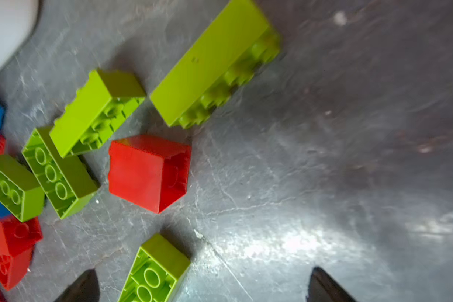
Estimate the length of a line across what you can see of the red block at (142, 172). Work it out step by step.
Actual size ≈ 4.8 cm
Edges: (110, 168), (187, 178)
Size in pixels = √((187 - 110)² + (178 - 168)²) = 78 px
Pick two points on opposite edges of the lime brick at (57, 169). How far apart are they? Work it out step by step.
Actual size ≈ 4.0 cm
Edges: (38, 181), (78, 157)
Size in pixels = √((78 - 38)² + (181 - 157)²) = 47 px
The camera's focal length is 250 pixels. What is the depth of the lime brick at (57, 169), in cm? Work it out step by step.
Depth = focal length × actual size / size in pixels = 250 × 4.0 / 47 = 21.3 cm
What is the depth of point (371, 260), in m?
0.123
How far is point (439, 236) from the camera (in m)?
0.110
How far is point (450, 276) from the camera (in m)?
0.110
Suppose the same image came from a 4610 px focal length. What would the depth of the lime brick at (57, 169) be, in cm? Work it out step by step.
Depth = focal length × actual size / size in pixels = 4610 × 4.0 / 47 = 392.3 cm
